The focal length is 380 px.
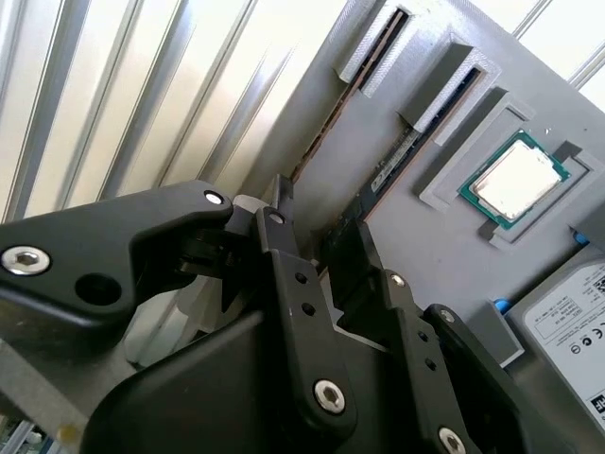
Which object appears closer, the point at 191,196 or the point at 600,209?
the point at 191,196

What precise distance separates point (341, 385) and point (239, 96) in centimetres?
14.2

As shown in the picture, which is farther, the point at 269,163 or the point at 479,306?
the point at 479,306

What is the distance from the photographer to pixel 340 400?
0.06 metres

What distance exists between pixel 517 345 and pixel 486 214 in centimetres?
7.2

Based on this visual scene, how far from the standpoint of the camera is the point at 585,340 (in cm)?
17.6

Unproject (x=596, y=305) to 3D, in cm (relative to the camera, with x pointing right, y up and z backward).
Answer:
(14.3, -3.8, -17.9)

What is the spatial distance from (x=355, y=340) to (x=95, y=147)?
0.17 m

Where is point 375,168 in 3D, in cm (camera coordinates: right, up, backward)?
(3.6, 2.8, -18.3)

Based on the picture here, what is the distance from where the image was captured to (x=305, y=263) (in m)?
0.10

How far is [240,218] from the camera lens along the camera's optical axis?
0.12m

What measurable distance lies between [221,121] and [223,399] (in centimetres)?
14.3

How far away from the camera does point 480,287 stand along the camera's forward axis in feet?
0.71

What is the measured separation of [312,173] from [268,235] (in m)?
0.09

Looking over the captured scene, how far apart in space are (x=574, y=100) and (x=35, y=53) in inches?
9.51

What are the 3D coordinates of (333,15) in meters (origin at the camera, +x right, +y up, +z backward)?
(0.013, 0.087, -0.154)

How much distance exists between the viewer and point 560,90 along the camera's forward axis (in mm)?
163

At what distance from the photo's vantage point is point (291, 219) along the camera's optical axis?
0.13m

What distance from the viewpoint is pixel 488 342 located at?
0.690 ft

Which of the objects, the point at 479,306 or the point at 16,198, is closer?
the point at 16,198

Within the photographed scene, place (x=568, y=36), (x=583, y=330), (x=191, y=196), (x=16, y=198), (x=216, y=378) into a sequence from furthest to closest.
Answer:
(x=16, y=198) → (x=583, y=330) → (x=568, y=36) → (x=191, y=196) → (x=216, y=378)

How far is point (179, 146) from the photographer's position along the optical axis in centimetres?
18.4

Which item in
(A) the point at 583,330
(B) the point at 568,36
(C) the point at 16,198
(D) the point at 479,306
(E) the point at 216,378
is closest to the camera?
(E) the point at 216,378
